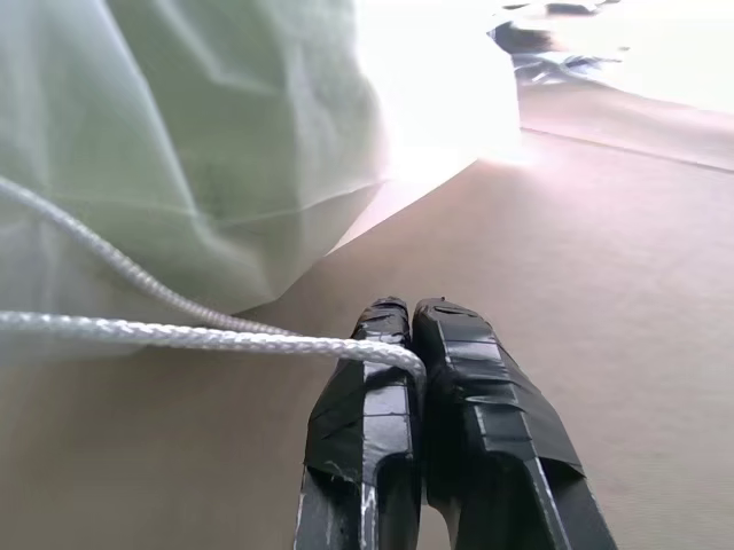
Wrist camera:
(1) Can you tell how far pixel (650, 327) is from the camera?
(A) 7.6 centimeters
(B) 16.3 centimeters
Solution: (B) 16.3 centimeters
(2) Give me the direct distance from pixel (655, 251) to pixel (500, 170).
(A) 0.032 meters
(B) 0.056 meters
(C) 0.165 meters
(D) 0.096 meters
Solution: (D) 0.096 meters
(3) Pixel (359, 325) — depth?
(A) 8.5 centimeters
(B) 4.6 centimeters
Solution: (A) 8.5 centimeters
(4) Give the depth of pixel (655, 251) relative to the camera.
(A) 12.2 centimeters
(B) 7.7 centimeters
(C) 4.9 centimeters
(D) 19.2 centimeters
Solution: (D) 19.2 centimeters
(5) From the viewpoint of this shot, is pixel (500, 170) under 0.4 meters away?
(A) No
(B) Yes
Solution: (B) Yes
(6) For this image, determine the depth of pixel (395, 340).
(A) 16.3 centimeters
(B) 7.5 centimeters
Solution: (B) 7.5 centimeters
